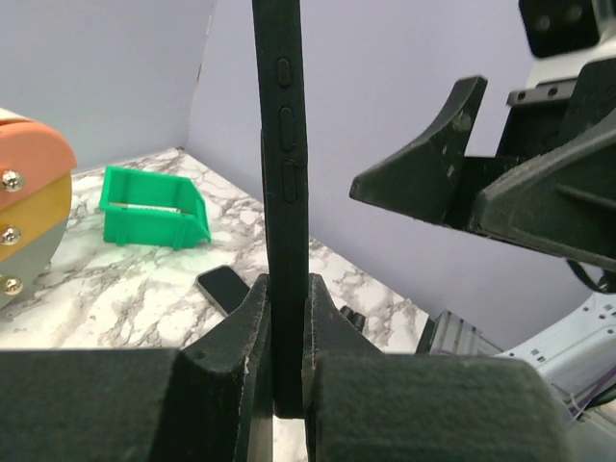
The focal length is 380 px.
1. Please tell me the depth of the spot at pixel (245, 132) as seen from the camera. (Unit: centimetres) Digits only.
87.2
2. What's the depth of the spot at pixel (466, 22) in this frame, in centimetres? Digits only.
60.0
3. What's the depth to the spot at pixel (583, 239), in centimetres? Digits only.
14.9
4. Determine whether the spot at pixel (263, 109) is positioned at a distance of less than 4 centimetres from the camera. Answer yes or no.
no
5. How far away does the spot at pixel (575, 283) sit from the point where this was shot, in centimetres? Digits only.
67.7
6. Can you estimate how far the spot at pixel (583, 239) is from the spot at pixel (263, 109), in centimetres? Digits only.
13.6
